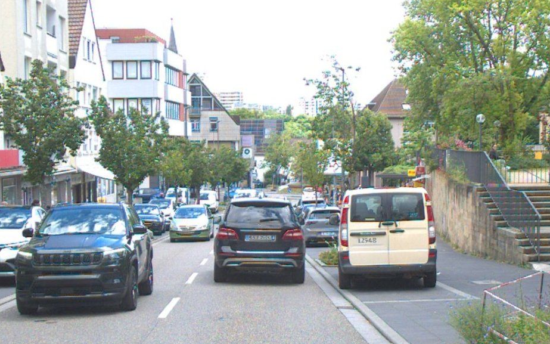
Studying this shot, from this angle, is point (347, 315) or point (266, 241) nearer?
point (347, 315)

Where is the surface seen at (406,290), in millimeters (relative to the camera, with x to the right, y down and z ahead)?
(2402, 2063, 17451)

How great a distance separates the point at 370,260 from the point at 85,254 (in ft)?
18.8

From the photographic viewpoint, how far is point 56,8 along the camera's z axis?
168 ft

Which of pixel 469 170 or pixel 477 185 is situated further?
pixel 469 170

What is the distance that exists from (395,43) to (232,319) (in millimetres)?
39906

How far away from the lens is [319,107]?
28.5 meters

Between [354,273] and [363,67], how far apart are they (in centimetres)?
873

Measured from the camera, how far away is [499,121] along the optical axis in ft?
165

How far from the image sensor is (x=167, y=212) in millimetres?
52517

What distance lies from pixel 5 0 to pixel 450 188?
20.9 m

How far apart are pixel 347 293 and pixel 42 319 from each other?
599 cm

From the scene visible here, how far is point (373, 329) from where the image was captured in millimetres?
12709

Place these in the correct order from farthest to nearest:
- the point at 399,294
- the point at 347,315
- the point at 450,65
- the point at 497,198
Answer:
1. the point at 450,65
2. the point at 497,198
3. the point at 399,294
4. the point at 347,315

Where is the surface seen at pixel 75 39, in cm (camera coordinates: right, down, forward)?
(-1159, -729, 5626)

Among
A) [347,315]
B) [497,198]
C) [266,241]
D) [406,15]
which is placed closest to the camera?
[347,315]

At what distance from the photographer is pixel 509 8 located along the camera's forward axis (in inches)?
1879

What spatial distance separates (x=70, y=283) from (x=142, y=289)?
4.97ft

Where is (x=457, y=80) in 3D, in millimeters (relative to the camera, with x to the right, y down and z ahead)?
(9449, -4498, 49956)

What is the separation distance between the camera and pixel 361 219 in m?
17.9

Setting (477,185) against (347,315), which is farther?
(477,185)

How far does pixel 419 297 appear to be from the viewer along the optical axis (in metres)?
16.3

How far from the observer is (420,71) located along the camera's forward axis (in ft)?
171
